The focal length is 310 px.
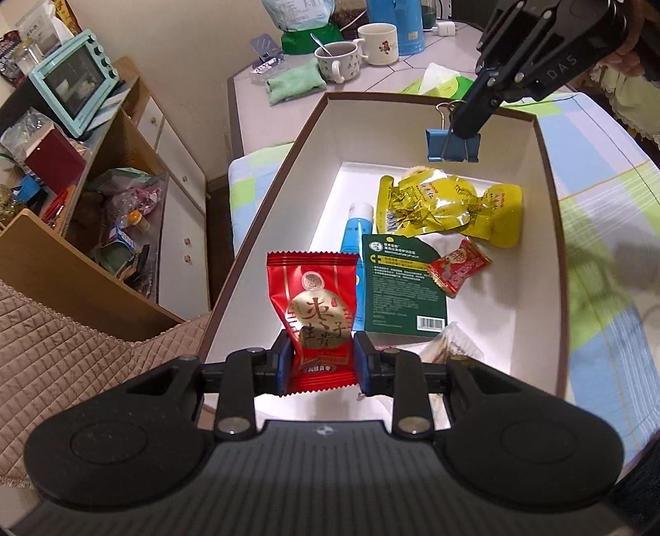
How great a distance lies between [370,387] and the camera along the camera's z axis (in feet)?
0.33

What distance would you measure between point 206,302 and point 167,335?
1.191 ft

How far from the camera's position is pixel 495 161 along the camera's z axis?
32.2cm

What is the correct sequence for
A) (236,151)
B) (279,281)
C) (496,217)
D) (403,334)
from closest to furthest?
(279,281) → (403,334) → (496,217) → (236,151)

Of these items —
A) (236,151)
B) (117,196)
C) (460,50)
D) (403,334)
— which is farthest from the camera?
(117,196)

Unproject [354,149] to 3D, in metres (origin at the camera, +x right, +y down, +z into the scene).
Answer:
(0.041, -0.149, 0.387)

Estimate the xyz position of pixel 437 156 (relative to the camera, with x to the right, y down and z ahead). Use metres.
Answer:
(0.085, -0.079, 0.210)

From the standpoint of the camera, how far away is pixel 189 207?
1176 mm

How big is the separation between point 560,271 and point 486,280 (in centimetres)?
11.9

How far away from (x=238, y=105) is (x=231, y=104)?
0.03m

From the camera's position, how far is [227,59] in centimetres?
102.3

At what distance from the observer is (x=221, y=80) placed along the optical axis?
3.580ft

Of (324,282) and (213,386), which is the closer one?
(213,386)

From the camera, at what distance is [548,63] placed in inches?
3.79

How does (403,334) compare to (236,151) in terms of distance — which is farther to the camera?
(236,151)

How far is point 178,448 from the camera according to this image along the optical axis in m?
0.05

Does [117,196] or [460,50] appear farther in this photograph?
[117,196]

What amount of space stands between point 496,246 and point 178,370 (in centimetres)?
33.1

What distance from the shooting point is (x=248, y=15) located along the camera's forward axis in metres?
0.89

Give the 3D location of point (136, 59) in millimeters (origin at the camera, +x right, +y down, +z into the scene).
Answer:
(-757, -814, 860)

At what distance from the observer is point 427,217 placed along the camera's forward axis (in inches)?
12.97

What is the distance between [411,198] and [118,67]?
1267 millimetres

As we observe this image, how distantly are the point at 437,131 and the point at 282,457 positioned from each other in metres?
0.22
